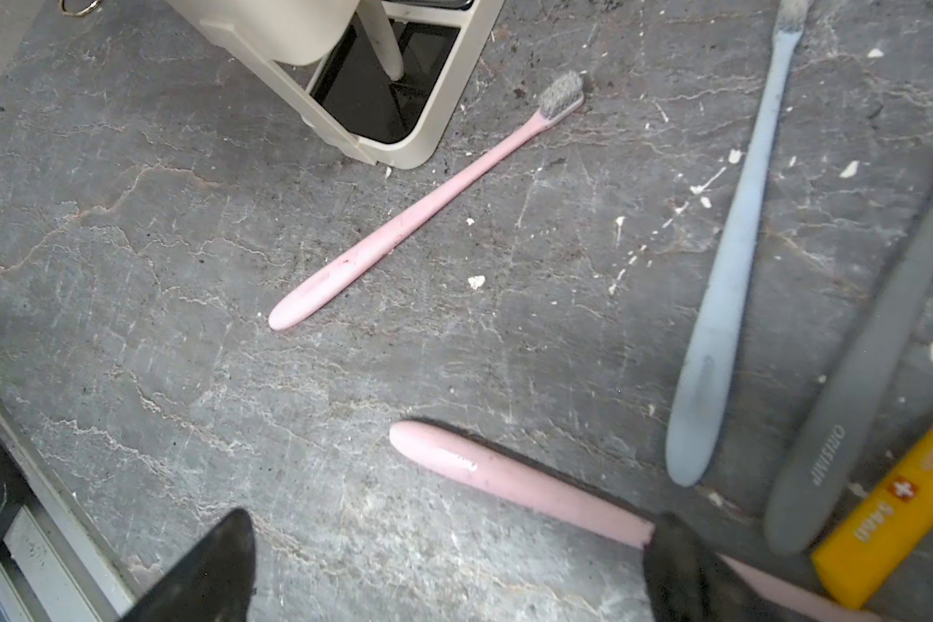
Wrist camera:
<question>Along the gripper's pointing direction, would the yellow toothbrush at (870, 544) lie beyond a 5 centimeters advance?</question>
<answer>No.</answer>
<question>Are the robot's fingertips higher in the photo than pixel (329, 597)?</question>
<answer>Yes.</answer>
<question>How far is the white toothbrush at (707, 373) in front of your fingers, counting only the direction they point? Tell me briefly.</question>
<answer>About 7.0 centimeters, forward only.</answer>
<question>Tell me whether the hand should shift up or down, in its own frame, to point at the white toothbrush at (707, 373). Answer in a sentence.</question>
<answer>Shift down.</answer>
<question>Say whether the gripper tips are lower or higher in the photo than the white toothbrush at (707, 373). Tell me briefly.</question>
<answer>The gripper tips are lower in the photo.</answer>
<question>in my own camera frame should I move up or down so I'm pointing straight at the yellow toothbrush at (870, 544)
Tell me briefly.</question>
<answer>Down, in the camera frame.</answer>
